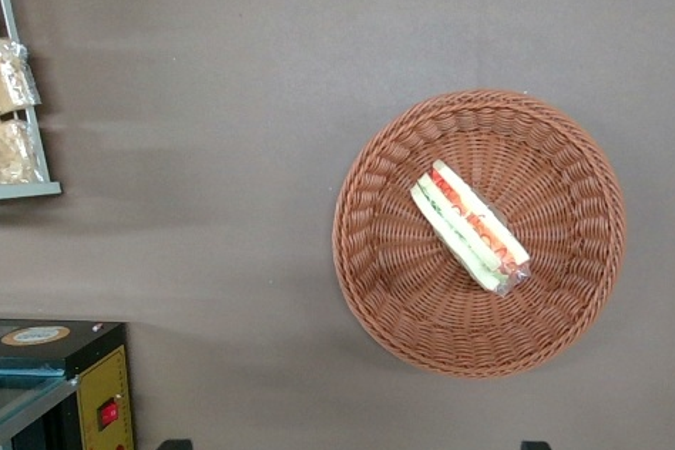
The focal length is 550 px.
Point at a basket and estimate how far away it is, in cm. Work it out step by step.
Location: (514, 147)
Endpoints: (333, 234), (624, 234)
Apparent size = 624 - 333 = 291 px
True size: about 29.0 cm
Distance = focal length * true size / apparent size = 550 * 29.0 / 291 = 54.8 cm
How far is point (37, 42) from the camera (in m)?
0.567
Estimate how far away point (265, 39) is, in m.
0.565
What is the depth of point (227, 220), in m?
0.605
